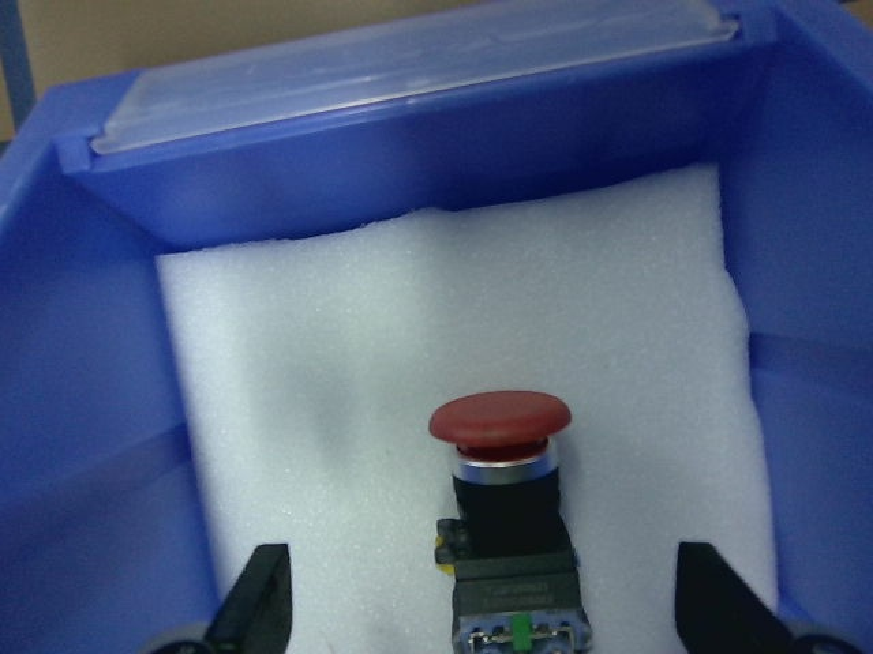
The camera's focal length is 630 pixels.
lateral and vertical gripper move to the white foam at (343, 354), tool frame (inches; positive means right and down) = -1.7, -1.8
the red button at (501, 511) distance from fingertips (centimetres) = 1.2
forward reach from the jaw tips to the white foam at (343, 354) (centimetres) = 3.8
